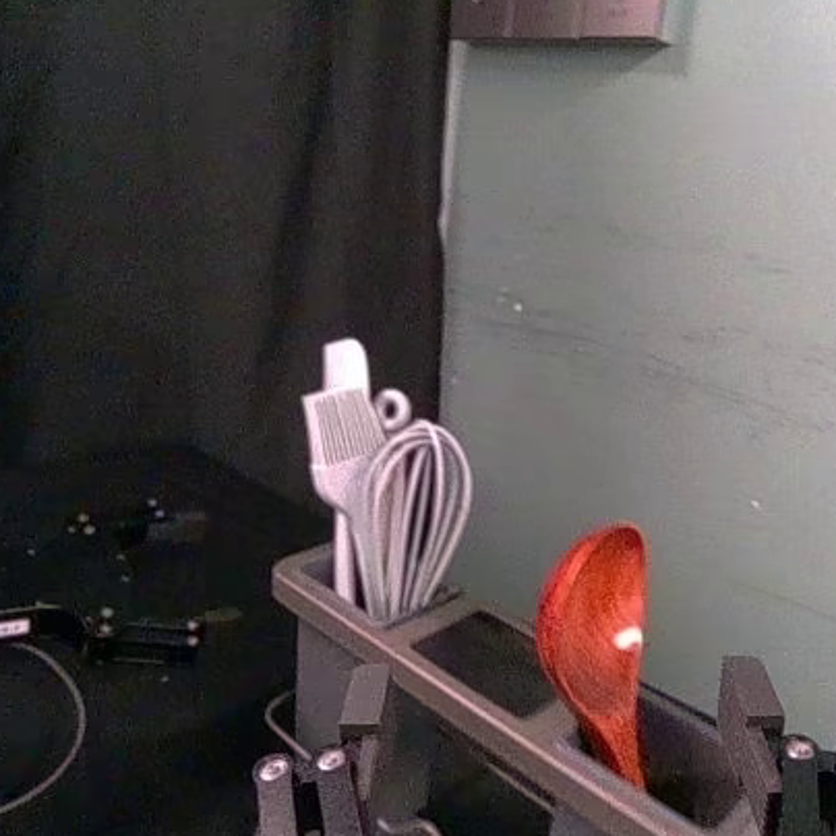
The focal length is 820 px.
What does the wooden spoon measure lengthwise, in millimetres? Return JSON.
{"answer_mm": 75}
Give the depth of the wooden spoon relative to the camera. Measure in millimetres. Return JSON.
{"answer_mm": 284}
